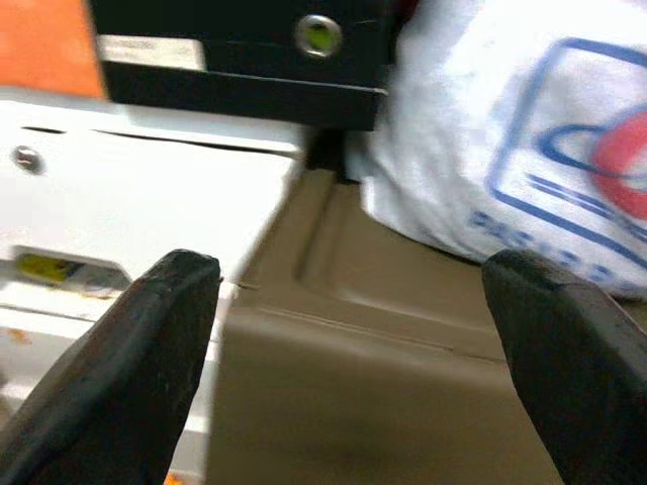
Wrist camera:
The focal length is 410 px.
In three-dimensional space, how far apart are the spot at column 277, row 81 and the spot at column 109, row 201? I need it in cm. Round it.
19 centimeters

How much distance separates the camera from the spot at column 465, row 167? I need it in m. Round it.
0.26 meters

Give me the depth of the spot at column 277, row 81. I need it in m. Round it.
0.29 meters

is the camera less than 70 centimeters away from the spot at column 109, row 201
yes

